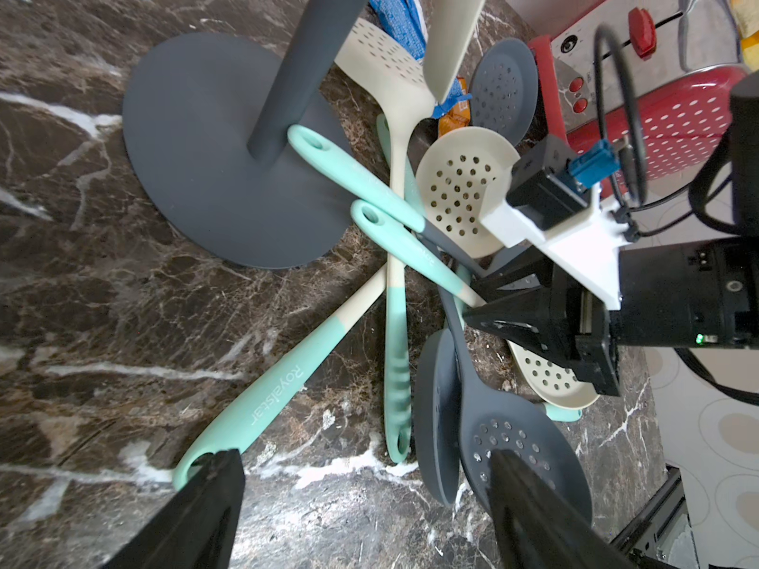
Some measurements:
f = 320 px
Operator: Vertical offset of the blue packet seen at (398, 24) w.r.t. gripper axis, end-effector frame. Roughly is fine. Don't use digits.
Robot: Up by one hundred fifty-three millimetres
Operator: State the lateral offset of the blue packet seen at (398, 24) with respect to the gripper tips. Roughly is fine. Don't use digits.
Robot: Right by thirty-one millimetres
Operator: Lining up with the kitchen utensil rack seen at (208, 172) — what's the left/right and up/down move for the gripper? Roughly is fine. Don't use digits.
Robot: Left by eighty-six millimetres, up by sixty millimetres
Operator: Along the approach direction, how far is the blue packet seen at (398, 24) past the fingertips? Roughly is fine. Don't use digits.
Robot: Two hundred eighty-seven millimetres
Operator: Measured only along the gripper's pointing direction, how far away from the fingertips is the kitchen utensil rack seen at (208, 172)? Roughly is fine. Don't use digits.
Robot: One hundred twenty millimetres
